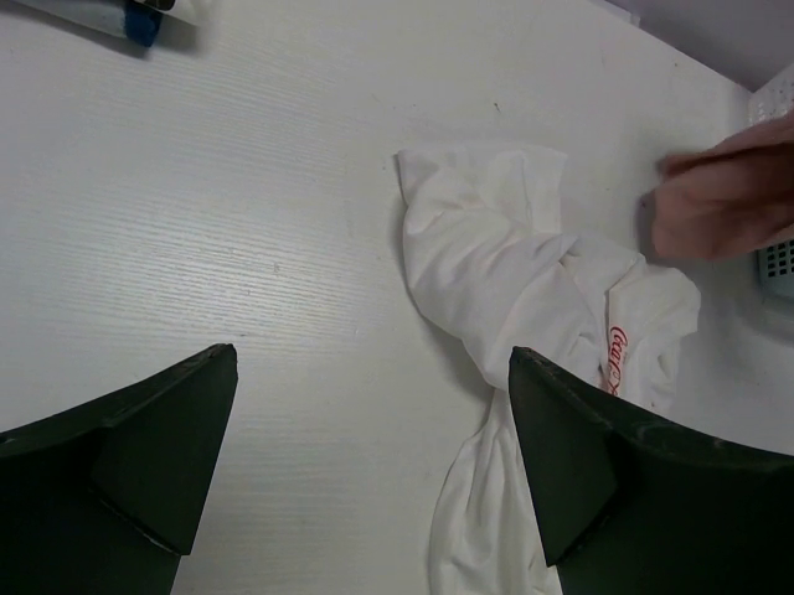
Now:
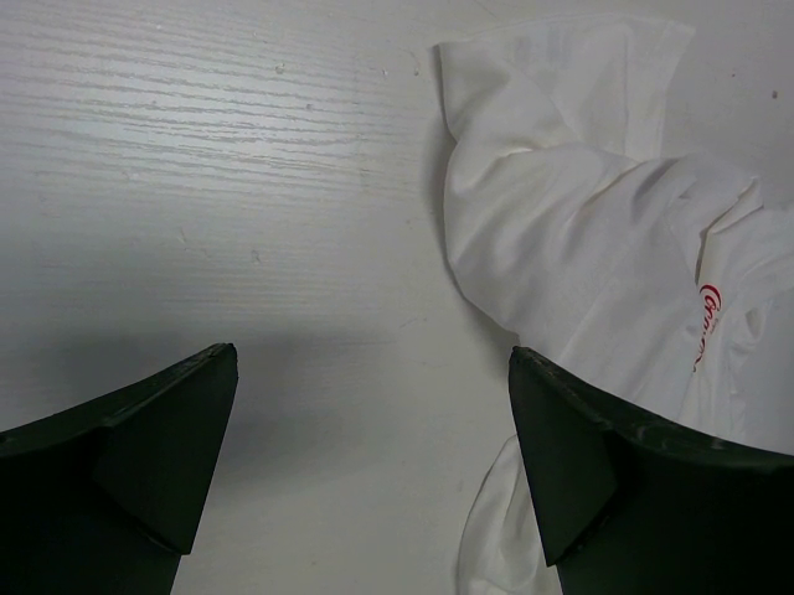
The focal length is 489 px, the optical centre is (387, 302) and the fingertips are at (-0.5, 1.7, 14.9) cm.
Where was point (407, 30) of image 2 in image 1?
[377, 145]
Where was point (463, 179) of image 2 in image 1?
[414, 226]
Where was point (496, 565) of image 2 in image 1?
[460, 547]
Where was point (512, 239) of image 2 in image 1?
[450, 266]
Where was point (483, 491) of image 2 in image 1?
[448, 481]
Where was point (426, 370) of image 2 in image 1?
[394, 366]
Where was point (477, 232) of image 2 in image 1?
[427, 264]
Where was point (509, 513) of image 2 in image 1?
[470, 501]
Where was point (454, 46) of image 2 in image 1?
[406, 151]
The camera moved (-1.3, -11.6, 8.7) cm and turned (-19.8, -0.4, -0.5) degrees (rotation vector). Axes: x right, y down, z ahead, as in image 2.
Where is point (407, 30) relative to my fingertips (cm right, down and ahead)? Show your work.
In image 1: (377, 145)
Lens distortion: small
With the camera's turn undone = (377, 145) rotated by (19.8, 0.4, 0.5) degrees = (381, -75)
Shift in y = -75 − 30 = -105 px
Pixels from centre = -75 − 302 = -377 px
Depth = (focal length × move down − pixels from centre × move ahead) / shift = (489 × (-11.6) − (-377) × 8.7) / (-105) = (-5672.4 − (-3279.9)) / (-105) = -2392.5 / (-105) = 22.8 cm
Right of the camera = (x − centre x) × depth / focal length = (407 − 387) × 22.8 / 489 = 0.9 cm
Down from the camera = (y − centre y) × depth / focal length = (30 − 302) × 22.8 / 489 = -12.7 cm
Offset = (right, down, depth) − fingertips = (0.9, -12.7, 22.8) − (-0.5, 1.7, 14.9) = (1.4, -14.4, 7.9) cm
Is that point where the fingertips would close? no
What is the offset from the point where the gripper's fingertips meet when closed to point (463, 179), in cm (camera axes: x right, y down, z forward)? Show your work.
In image 1: (414, 226)
Lens distortion: small
With the camera's turn undone = (414, 226) rotated by (19.8, 0.4, 0.5) degrees = (423, 35)
Shift in y = 35 − 179 = -144 px
Pixels from centre = 35 − 302 = -267 px
Depth = (focal length × move down − pixels from centre × move ahead) / shift = (489 × (-11.6) − (-267) × 8.7) / (-144) = (-5672.4 − (-2322.9)) / (-144) = -3349.5 / (-144) = 23.3 cm
Right of the camera = (x − centre x) × depth / focal length = (463 − 387) × 23.3 / 489 = 3.6 cm
Down from the camera = (y − centre y) × depth / focal length = (179 − 302) × 23.3 / 489 = -5.9 cm
Offset = (right, down, depth) − fingertips = (3.6, -5.9, 23.3) − (-0.5, 1.7, 14.9) = (4.1, -7.6, 8.4) cm
Is that point where the fingertips would close? no
